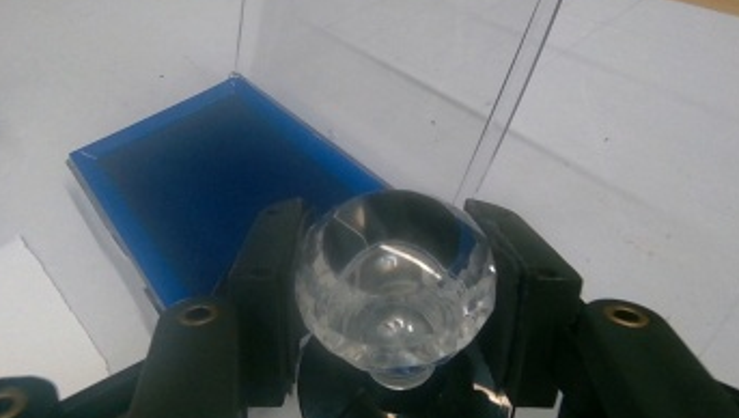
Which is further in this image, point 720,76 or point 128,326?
point 720,76

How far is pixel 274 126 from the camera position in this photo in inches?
7.80

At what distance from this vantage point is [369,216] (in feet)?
0.28

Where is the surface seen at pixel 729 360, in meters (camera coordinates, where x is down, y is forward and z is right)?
(0.044, 0.137, 0.103)

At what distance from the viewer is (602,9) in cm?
28.6

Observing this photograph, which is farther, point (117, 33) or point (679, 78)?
point (117, 33)

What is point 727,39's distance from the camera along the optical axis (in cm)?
25.6

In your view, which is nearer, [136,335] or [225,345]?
[225,345]

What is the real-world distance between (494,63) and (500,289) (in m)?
0.20

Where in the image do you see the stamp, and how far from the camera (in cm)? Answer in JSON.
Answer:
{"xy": [393, 281], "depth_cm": 8.1}

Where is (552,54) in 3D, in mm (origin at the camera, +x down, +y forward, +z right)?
(-81, 254, 96)

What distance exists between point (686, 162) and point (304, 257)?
0.583 feet

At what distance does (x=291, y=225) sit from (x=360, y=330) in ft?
0.09

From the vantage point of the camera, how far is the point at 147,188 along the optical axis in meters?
0.18

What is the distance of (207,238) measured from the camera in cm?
15.9

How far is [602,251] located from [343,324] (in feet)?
0.40

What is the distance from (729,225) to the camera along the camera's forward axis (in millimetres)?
171

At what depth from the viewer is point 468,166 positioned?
0.19 m
